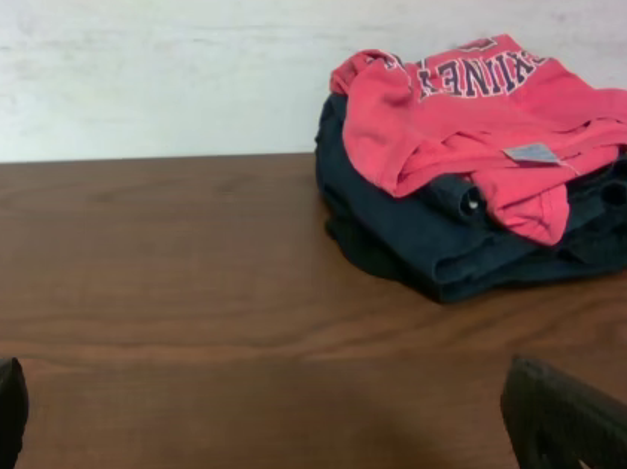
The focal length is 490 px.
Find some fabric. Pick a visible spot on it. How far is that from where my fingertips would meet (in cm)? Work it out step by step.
Where the fingertips would meet: at (259, 397), depth ≈ 9.5 cm
Fabric: at (462, 107), depth ≈ 42.7 cm
Forward = object depth - fingertip depth = 42.7 - 9.5 = 33.2 cm
Right of the fingertips ≈ 17.9 cm
Down from the fingertips ≈ -13.4 cm
Total distance = sqrt(forward^2 + right^2 + down^2) = sqrt(33.2^2 + 17.9^2 + (-13.4)^2) = 40.0 cm
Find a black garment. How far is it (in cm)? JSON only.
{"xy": [425, 244], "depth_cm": 34.6}
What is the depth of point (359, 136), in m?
0.40
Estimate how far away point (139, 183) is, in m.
0.55
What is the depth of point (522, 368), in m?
0.09
